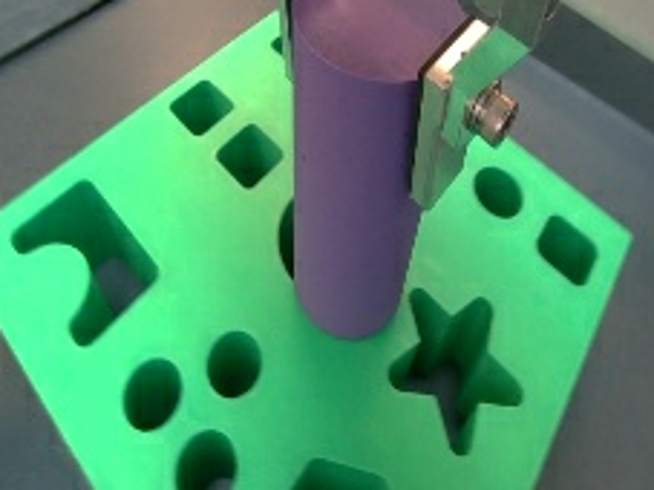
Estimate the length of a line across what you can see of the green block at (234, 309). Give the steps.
Real span ≈ 23.9 cm
Opposite edges: (21, 198), (537, 468)
Apparent span = √((537 − 21)² + (468 − 198)²) = 582 px
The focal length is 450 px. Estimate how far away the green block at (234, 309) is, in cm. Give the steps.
Depth = focal length × real span ÷ apparent span = 450 × 23.9 ÷ 582 = 18.5 cm
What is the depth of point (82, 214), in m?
0.22
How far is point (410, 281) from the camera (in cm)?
20.5
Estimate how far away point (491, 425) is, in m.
0.18
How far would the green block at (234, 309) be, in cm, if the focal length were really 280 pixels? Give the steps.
Depth = focal length × real span ÷ apparent span = 280 × 23.9 ÷ 582 = 11.5 cm
